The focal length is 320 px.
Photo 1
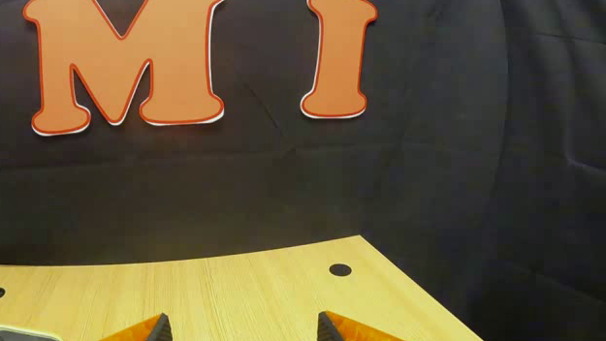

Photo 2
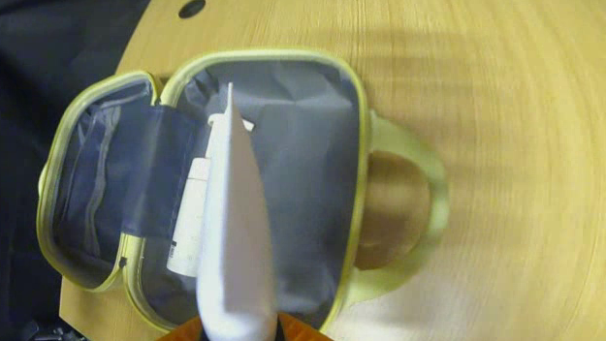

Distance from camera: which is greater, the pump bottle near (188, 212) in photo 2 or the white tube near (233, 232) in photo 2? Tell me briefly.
The pump bottle sits farther back.
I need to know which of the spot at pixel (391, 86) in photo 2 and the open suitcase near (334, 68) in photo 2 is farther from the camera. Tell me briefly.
The spot at pixel (391, 86) in photo 2, by depth.
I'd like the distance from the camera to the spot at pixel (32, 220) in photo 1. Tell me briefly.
That's 0.473 m.
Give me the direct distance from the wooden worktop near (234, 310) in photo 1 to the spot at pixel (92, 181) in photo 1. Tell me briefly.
approx 0.401 m
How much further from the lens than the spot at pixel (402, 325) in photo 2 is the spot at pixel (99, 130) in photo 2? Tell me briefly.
0.119 m.
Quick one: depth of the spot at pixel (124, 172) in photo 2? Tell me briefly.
It's roughly 0.343 m from the lens.
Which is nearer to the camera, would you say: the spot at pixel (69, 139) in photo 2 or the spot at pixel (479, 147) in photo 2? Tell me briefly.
Closer: the spot at pixel (479, 147) in photo 2
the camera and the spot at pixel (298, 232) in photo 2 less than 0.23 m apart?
No
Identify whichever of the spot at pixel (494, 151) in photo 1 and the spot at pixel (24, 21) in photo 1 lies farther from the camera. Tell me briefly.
Looks like the spot at pixel (494, 151) in photo 1.
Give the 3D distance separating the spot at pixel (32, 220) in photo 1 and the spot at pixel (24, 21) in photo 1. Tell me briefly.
My estimate is 0.473 m.
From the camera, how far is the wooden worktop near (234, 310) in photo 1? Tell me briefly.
That's 0.538 m.
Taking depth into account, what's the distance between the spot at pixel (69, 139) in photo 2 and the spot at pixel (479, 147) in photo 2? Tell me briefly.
Just about 0.533 m.
